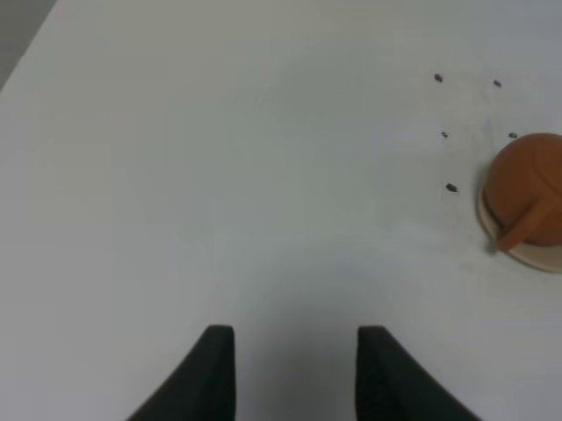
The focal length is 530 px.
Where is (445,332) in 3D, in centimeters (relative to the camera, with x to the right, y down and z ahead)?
(11.9, 9.1, 38.8)

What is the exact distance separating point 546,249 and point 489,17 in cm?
34.4

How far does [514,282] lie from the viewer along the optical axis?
0.417 meters

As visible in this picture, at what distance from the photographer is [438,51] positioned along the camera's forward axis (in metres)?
0.594

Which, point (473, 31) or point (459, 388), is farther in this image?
point (473, 31)

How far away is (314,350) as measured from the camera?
373 millimetres

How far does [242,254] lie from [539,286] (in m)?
0.230

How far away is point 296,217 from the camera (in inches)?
17.51

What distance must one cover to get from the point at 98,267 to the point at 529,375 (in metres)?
0.316

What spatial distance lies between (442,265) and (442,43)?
0.297 meters

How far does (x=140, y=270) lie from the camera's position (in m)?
0.402

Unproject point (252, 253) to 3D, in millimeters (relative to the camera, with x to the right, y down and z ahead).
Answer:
(-22, 37, 420)

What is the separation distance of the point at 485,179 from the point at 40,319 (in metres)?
0.377

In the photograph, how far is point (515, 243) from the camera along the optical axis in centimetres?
41.0

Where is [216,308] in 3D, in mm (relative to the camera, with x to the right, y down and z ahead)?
(-46, 74, 388)

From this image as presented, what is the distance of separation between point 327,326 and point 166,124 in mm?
240

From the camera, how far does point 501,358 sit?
0.378m

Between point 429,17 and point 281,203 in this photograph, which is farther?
point 429,17

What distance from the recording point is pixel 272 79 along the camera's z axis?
0.547 metres

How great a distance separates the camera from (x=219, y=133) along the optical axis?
0.493 m
